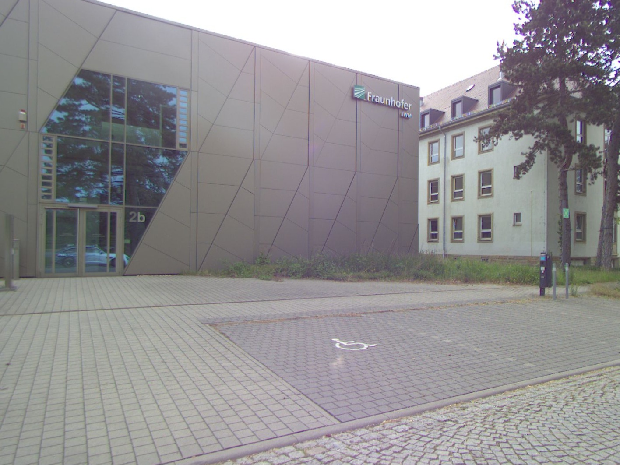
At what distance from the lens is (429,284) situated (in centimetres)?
1539

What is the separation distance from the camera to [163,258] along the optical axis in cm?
1758

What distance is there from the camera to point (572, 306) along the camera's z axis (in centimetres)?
1114

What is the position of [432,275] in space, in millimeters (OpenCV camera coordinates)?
(5099, 1728, 17670)

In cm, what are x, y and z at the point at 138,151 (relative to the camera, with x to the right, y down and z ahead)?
(-1388, -628, 3591)

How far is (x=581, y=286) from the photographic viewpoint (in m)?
15.7

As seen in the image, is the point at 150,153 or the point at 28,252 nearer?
the point at 28,252

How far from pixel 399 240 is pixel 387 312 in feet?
46.2

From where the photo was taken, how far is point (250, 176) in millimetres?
19356

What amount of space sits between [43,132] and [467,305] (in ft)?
50.0

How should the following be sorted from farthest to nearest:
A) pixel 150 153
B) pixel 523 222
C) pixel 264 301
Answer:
pixel 150 153 → pixel 523 222 → pixel 264 301

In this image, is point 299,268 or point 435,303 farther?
point 299,268

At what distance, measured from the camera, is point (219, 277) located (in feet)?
51.6

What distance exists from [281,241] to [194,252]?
13.0ft

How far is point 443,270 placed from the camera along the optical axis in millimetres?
17983

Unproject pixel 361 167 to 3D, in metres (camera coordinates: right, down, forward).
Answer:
(2.66, -3.23, 22.23)

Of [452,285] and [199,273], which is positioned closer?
[452,285]

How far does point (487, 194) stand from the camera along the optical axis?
111 ft

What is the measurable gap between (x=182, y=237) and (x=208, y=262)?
57.7 inches

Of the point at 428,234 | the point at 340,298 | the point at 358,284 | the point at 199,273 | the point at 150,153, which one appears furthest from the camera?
the point at 428,234

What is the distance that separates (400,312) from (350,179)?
12.9 metres

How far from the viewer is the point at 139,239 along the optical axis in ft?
56.4

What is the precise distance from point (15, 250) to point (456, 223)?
109 feet
